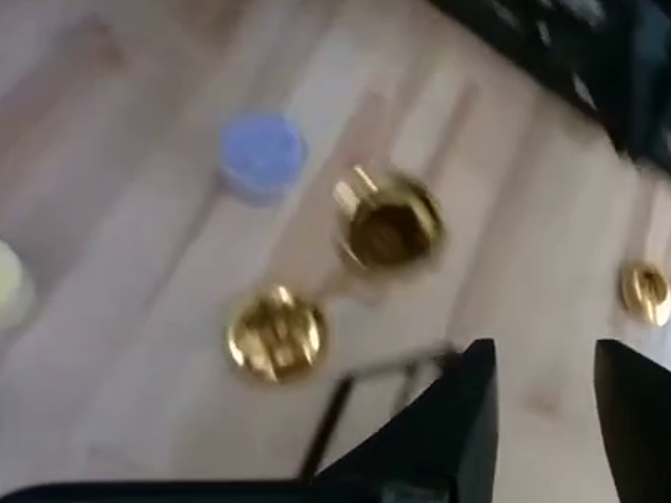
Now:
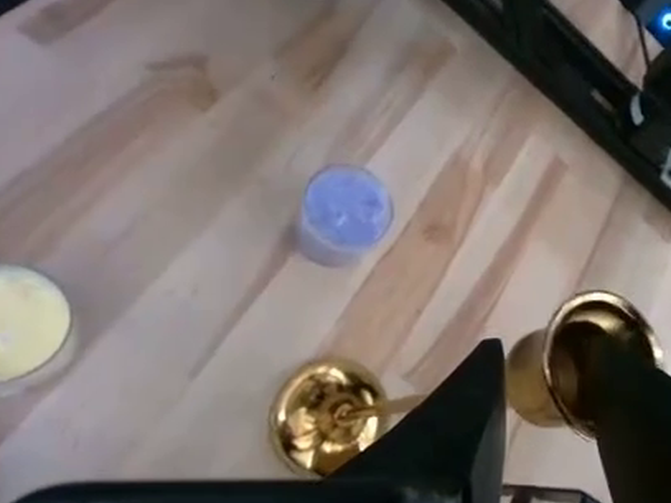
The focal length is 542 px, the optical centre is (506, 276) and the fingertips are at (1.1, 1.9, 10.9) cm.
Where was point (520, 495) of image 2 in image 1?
[413, 362]
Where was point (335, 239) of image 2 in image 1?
[258, 182]
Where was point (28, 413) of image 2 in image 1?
[6, 353]
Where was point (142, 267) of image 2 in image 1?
[84, 221]
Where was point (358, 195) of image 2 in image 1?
[273, 139]
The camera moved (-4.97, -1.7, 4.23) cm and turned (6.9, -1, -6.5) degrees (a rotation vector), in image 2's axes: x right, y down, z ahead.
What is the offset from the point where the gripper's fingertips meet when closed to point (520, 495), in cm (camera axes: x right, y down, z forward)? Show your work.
Same point in image 1: (413, 362)
Lens distortion: small
Corrected for the turn = (413, 362) rotated by (-6.9, 1, 6.5) degrees = (407, 419)
Disparity in x = 407 − 520 = -113 px
Pixels from centre = 407 − 506 = -99 px
Depth = (focal length × move right − pixels from centre × move ahead) ÷ disparity = (542 × (-4.97) − (-99) × 4.23) ÷ (-113) = (-2693.74 − (-418.77)) ÷ (-113) = -2274.97 ÷ (-113) = 20.1 cm
Right of the camera = (x − centre x) × depth ÷ focal length = (520 − 506) × 20.1 ÷ 542 = 0.5 cm
Down from the camera = (y − centre y) × depth ÷ focal length = (495 − 276) × 20.1 ÷ 542 = 8.1 cm
From the fingertips = (right, down, depth) − fingertips = (0.5, 8.1, 20.1) − (1.1, 1.9, 10.9) = (-0.6, 6.2, 9.2) cm
Is that point where the fingertips would close? no
